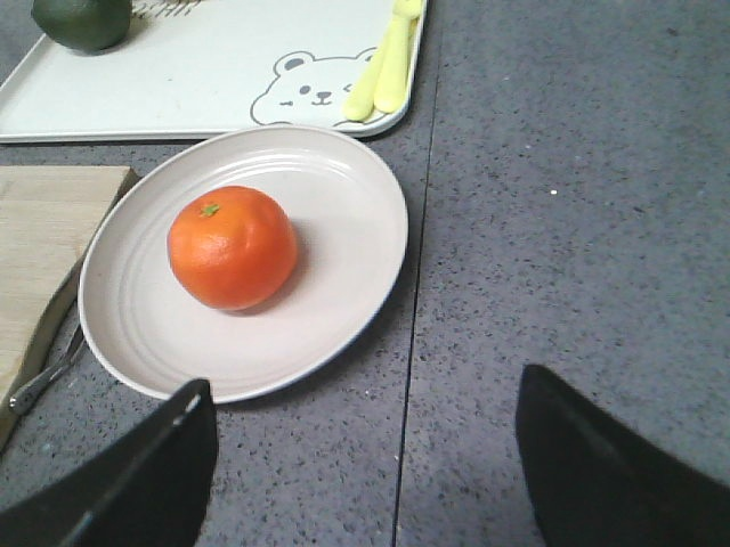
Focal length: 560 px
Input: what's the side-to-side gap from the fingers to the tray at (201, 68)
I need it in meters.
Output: 0.145 metres to the left
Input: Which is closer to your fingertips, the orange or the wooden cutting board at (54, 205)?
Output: the orange
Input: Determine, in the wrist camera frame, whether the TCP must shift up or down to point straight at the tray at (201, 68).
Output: up
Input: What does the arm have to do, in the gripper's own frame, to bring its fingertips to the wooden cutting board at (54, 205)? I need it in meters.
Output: 0.225 metres to the left, 0.034 metres down and 0.293 metres forward
